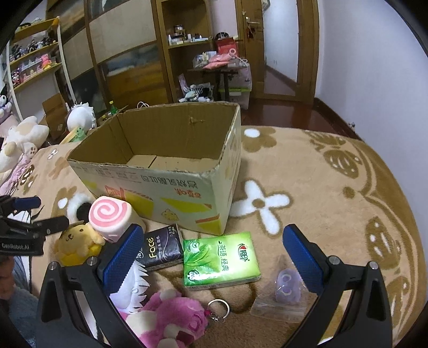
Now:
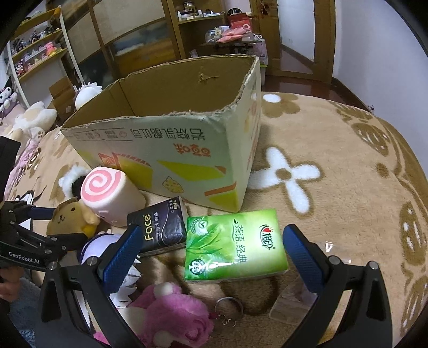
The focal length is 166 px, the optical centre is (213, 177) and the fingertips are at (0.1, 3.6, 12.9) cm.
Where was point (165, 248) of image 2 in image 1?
[166, 264]
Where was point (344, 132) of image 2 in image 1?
[315, 162]
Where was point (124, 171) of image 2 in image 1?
[128, 202]
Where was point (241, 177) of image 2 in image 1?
[223, 210]
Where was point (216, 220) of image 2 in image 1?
[205, 242]
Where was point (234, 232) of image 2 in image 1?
[218, 250]
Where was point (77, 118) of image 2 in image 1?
[81, 149]
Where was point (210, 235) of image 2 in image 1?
[201, 252]
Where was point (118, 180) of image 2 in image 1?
[125, 210]
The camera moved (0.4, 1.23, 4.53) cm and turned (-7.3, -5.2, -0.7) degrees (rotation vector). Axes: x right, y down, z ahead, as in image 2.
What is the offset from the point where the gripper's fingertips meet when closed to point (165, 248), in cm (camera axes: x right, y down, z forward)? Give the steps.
Same point in image 1: (166, 264)
Lens distortion: too large to triangulate
Estimated depth ≈ 13.5 cm
Right of the camera ≈ -4.3 cm
Down from the camera ≈ 6.4 cm
Offset = (right, down, depth) − fingertips = (-4.3, 6.4, 13.5) − (0.1, 3.6, 12.9) = (-4.4, 2.8, 0.6) cm
Between the fingers? no
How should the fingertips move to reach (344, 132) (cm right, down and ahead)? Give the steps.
Same point in image 1: (315, 162)
Lens distortion: too large to triangulate
Estimated depth ≈ 19.6 cm
Right of the camera ≈ 21.0 cm
Down from the camera ≈ -7.2 cm
Offset = (right, down, depth) − fingertips = (21.0, -7.2, 19.6) − (0.1, 3.6, 12.9) = (20.9, -10.8, 6.7) cm
Between the fingers? no
